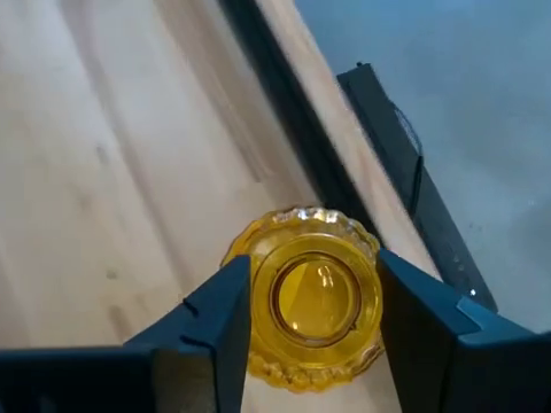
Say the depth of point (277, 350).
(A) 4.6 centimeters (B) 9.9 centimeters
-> B
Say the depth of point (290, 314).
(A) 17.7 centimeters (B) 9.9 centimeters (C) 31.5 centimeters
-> B
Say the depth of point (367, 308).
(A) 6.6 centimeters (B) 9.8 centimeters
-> B
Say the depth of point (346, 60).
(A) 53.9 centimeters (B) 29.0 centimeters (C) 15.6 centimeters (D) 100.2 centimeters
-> D
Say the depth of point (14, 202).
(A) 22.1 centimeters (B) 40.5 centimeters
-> A
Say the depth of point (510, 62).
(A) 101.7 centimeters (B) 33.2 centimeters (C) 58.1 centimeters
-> A
